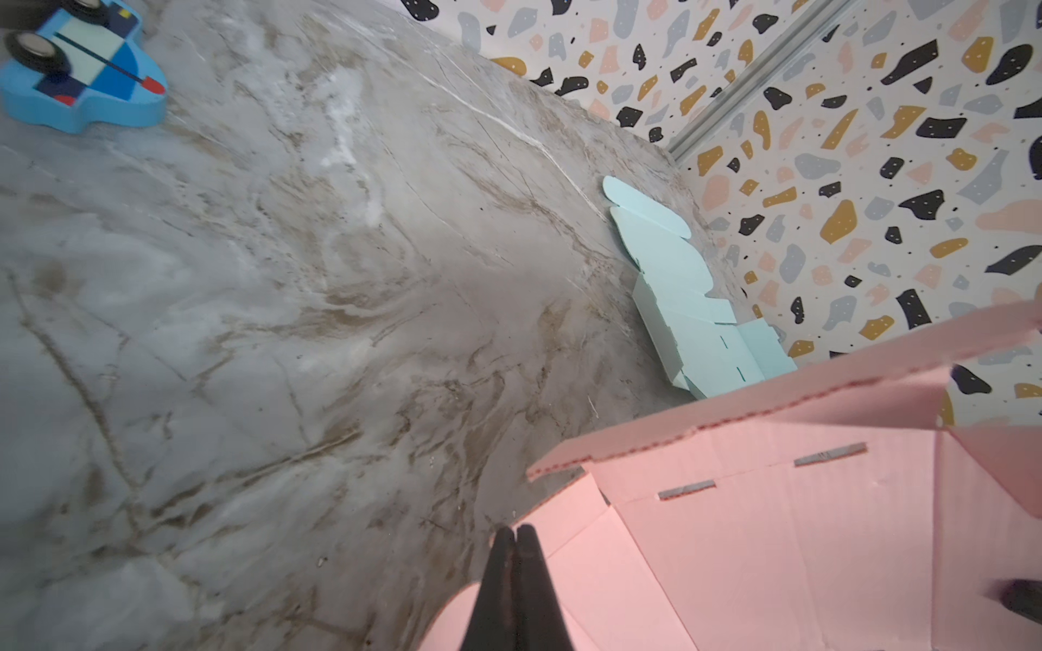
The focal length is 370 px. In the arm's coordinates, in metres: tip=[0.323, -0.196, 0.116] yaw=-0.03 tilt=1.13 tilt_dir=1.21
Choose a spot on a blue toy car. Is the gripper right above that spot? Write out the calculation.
Blue toy car: pixel (84, 72)
Where the gripper would land: (378, 570)
Gap right in the picture ≈ -0.169 m
Gap up in the picture ≈ 0.175 m
Picture right, in the arm's axes = (cos(yaw), sin(yaw)) = (cos(-0.03), sin(-0.03)) = (1.000, -0.030)
Picture up, in the arm's axes = (-sin(yaw), cos(yaw)) = (0.030, 1.000)
Move = gap right × picture right + gap up × picture up = -0.169 × (1.000, -0.030) + 0.175 × (0.030, 1.000) = (-0.164, 0.180) m
Target = tip + move = (0.323, -0.196) + (-0.164, 0.180) = (0.159, -0.016) m
Length of the move = √((-0.164)² + 0.180²) = 0.244 m
Lined up (within 0.02 m)? 0.244 ≥ 0.02, so no
